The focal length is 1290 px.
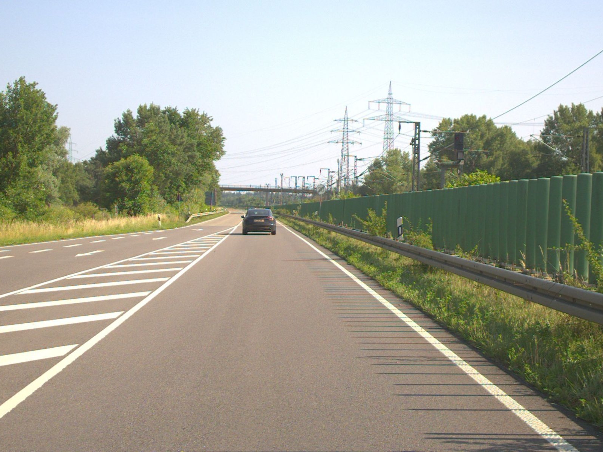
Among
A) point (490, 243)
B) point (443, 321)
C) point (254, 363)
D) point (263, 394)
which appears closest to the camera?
point (263, 394)

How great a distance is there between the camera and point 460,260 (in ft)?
74.3

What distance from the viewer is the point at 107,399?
10133 millimetres

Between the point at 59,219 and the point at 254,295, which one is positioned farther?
the point at 59,219

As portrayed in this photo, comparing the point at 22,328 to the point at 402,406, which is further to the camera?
the point at 22,328

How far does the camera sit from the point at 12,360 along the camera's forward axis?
12.5m

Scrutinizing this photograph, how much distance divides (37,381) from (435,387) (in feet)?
11.2

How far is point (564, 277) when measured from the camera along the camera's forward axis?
15702mm

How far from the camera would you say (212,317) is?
57.3 ft

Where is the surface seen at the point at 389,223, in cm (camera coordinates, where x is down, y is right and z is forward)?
(-5, 254, 3743)

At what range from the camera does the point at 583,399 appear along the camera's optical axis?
33.2 ft

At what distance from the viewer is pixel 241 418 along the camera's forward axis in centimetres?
928

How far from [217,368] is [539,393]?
3.05m

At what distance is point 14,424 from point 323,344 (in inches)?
228

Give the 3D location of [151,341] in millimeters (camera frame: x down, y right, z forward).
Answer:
(1285, -1680, 14471)

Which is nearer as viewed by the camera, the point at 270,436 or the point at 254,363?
the point at 270,436

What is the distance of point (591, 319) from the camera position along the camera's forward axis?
1299 centimetres

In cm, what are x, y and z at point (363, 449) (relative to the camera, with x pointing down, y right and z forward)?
(140, 39, 815)

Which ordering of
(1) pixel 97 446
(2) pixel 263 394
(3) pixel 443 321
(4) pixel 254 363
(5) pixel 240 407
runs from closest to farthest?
(1) pixel 97 446
(5) pixel 240 407
(2) pixel 263 394
(4) pixel 254 363
(3) pixel 443 321

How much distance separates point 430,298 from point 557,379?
28.3 feet

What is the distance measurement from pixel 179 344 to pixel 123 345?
611 millimetres

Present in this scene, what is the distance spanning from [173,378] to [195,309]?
7.60m

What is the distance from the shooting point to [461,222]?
2513 cm
